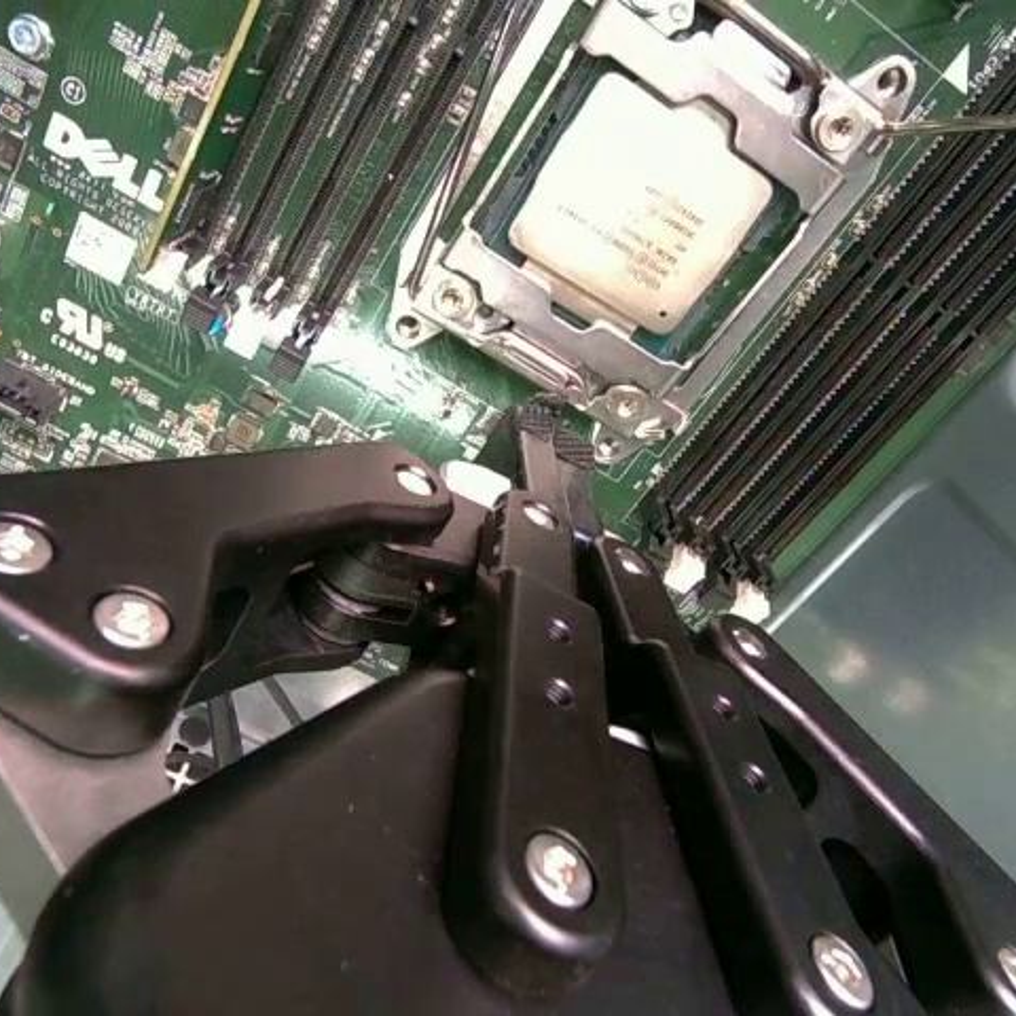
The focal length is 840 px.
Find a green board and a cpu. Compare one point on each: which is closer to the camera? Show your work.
Green board: pixel (77, 297), depth ≈ 19.0 cm
Cpu: pixel (644, 202), depth ≈ 16.8 cm
Compare the depths: 16.8 < 19.0
Closer to the camera: cpu
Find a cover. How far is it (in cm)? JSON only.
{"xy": [763, 87], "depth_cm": 15.8}
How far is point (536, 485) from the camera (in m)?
0.144
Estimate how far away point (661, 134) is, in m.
0.162
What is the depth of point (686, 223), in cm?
17.0
